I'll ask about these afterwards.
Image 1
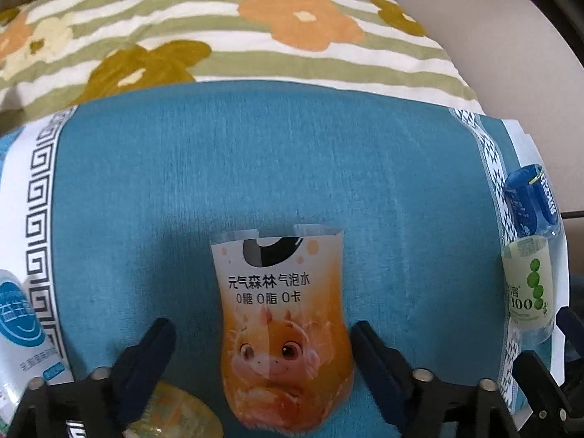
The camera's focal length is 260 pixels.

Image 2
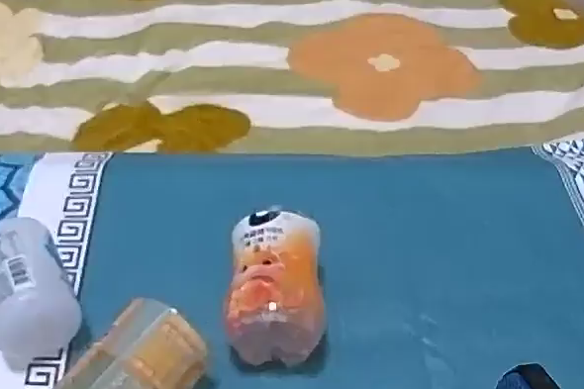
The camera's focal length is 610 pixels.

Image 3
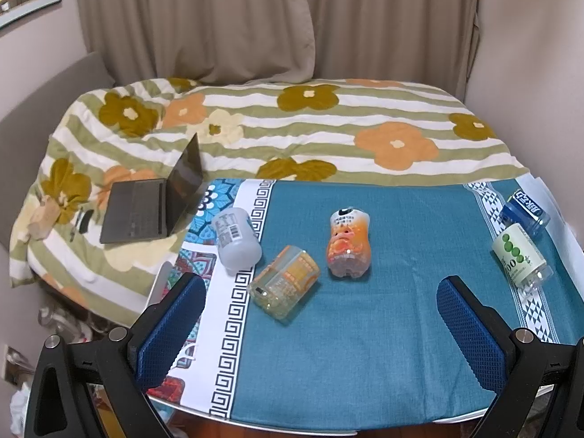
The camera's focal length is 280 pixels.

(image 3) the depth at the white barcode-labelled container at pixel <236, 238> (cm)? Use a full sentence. Relative to the camera, the white barcode-labelled container at pixel <236, 238> sits at a depth of 34.7 centimeters.
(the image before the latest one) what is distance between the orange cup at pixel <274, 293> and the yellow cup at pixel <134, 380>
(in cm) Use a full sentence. distance from the orange cup at pixel <274, 293> to the yellow cup at pixel <134, 380> is roughly 9.2 centimeters
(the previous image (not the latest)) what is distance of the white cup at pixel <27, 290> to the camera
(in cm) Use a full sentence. Looking through the camera, the white cup at pixel <27, 290> is about 34.0 centimeters away.
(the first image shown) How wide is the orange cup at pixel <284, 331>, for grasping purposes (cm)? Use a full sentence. The orange cup at pixel <284, 331> measures 4.9 centimeters across.
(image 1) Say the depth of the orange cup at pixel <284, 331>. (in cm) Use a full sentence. The distance from the camera to the orange cup at pixel <284, 331> is 8.6 centimeters.
